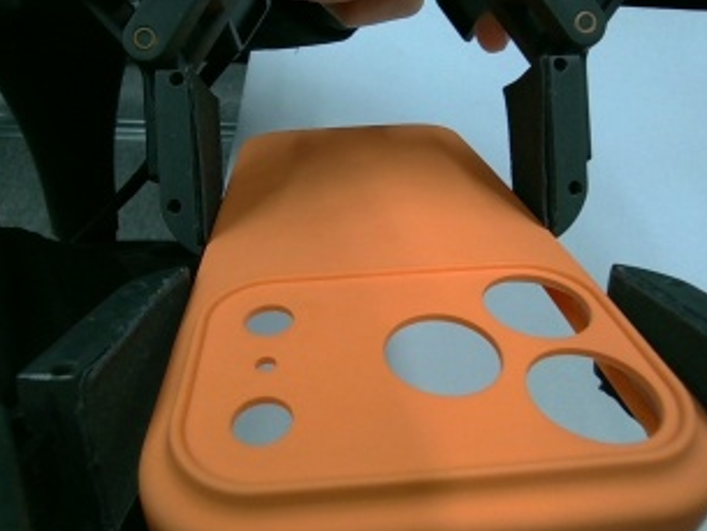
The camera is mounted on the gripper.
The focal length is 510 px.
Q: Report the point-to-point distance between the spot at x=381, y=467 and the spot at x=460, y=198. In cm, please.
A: Around 7.0 cm.
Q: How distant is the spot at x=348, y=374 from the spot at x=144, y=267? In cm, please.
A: Around 33.7 cm.
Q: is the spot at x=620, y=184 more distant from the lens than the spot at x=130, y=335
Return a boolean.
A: True
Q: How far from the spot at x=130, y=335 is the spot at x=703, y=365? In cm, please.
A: Around 8.1 cm.
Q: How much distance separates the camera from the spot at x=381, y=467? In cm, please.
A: Around 5.7 cm.
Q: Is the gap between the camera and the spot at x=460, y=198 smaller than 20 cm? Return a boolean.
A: True
